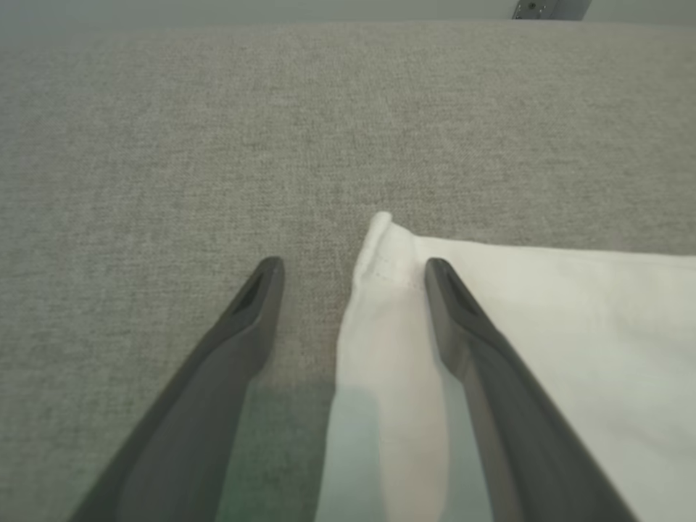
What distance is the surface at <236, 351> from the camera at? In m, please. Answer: 0.075 metres
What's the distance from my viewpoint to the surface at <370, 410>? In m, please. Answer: 0.084 metres
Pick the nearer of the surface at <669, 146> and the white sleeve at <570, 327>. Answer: The white sleeve at <570, 327>
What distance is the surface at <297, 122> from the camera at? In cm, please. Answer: 12.0 centimetres
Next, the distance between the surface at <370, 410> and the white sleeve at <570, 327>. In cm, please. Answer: 5.7 centimetres
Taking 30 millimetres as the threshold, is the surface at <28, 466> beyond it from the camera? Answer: Yes
